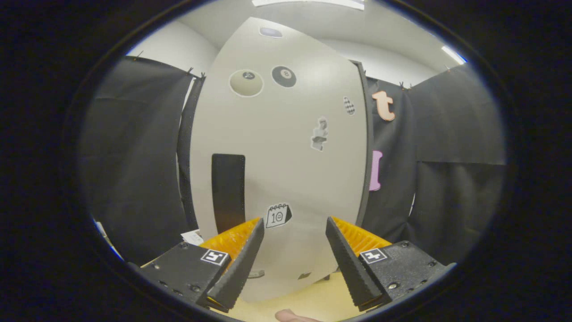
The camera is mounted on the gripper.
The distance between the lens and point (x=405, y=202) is 848 millimetres.
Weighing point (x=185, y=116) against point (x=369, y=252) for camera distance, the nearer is point (x=369, y=252).
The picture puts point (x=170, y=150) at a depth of 790 millimetres.
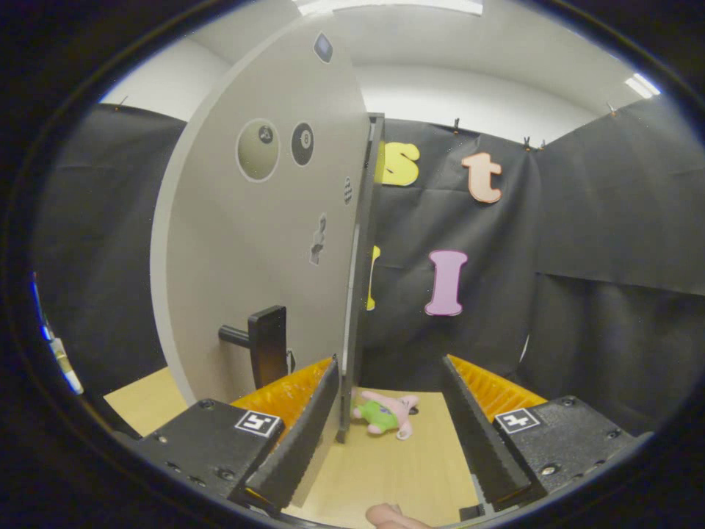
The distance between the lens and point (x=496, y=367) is 895 millimetres.
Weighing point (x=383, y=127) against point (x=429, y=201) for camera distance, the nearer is point (x=383, y=127).
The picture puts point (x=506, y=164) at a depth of 889 millimetres.
